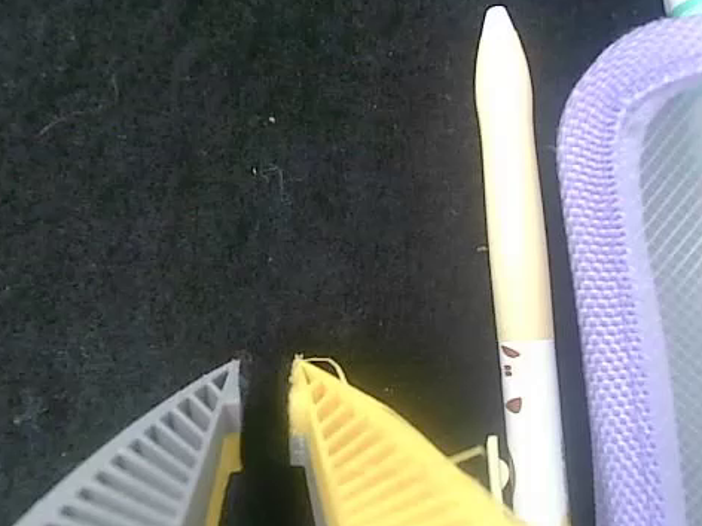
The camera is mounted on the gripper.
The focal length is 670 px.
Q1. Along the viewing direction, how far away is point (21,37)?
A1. around 15 centimetres

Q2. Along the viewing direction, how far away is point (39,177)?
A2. around 15 centimetres

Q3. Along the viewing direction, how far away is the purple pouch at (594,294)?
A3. around 15 centimetres

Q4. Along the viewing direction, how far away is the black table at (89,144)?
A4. around 15 centimetres

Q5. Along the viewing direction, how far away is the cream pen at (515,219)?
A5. around 15 centimetres

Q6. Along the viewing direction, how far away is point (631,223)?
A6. around 15 centimetres

